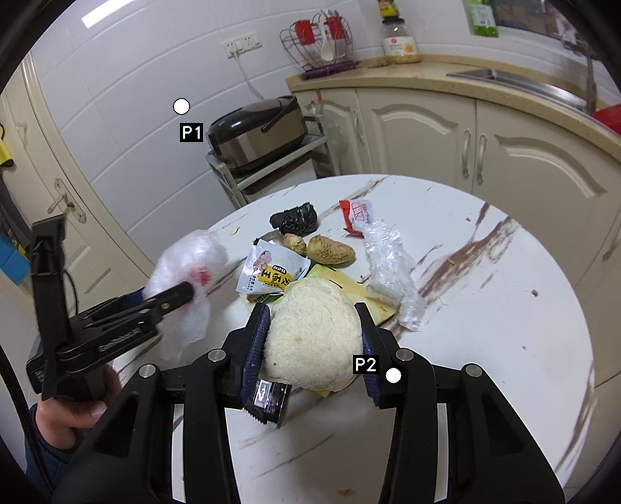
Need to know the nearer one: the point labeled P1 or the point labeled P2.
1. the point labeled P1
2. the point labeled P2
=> 2.
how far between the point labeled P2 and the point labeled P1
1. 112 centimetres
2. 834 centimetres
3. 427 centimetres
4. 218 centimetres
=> 1.
